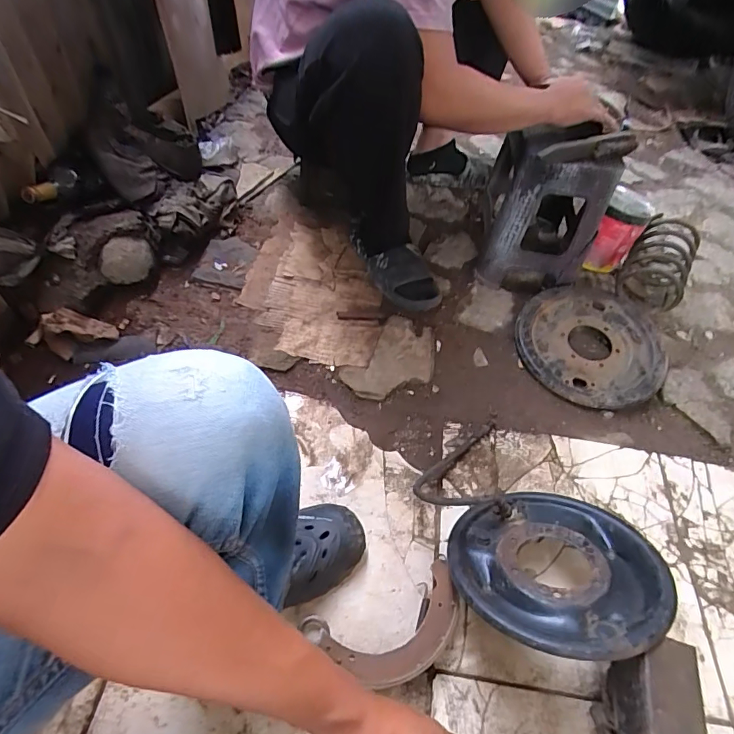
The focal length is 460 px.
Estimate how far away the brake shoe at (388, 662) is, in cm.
62.3
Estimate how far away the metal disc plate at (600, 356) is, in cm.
96.1
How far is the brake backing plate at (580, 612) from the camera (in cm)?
61.3
